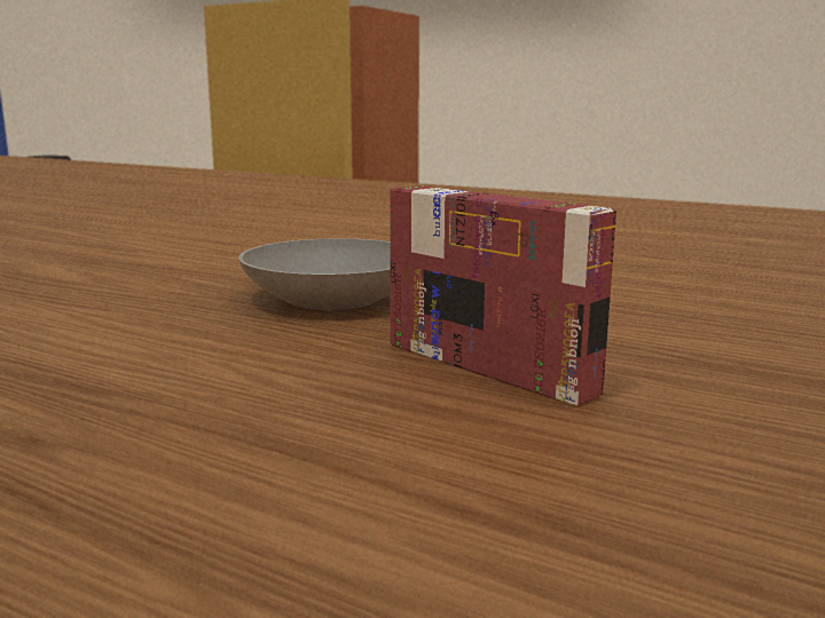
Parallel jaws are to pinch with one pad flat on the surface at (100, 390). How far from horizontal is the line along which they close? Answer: Around 90 degrees.
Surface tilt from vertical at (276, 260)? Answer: Around 39 degrees.
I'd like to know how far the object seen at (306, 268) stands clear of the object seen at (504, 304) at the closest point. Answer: Around 3 centimeters.
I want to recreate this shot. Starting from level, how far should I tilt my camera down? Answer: Around 15 degrees.
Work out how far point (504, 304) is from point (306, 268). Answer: Around 16 centimeters.
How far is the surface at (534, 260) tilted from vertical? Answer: Around 0 degrees.
